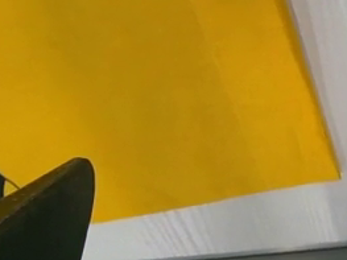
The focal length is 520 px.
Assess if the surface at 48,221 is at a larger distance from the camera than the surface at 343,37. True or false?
False

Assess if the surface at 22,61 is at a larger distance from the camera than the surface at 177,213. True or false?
False

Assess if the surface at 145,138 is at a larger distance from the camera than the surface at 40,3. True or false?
True

